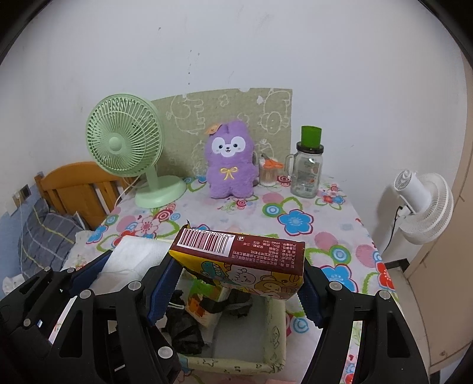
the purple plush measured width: 121 millimetres
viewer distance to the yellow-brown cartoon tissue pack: 82 millimetres
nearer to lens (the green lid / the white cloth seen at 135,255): the white cloth
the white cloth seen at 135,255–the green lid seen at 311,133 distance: 419 millimetres
